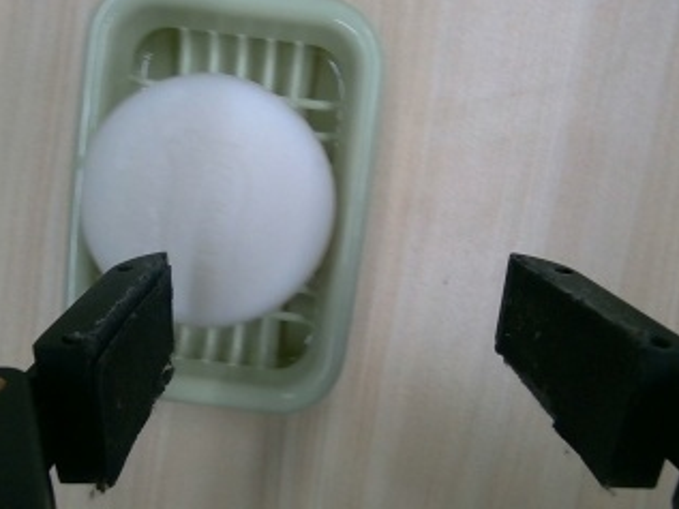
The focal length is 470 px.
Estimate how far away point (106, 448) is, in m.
0.069
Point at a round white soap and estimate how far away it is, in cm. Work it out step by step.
Pixel: (208, 180)
Edge pixels: (104, 125), (315, 268)
Size in pixels = sqrt((315 - 104)^2 + (268 - 125)^2) = 255 px
True size: about 7.0 cm
Distance = focal length * true size / size in pixels = 470 * 7.0 / 255 = 12.9 cm
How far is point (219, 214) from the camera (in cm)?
12.5
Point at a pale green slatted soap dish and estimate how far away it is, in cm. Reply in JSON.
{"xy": [294, 43], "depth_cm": 14.4}
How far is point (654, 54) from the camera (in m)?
0.159
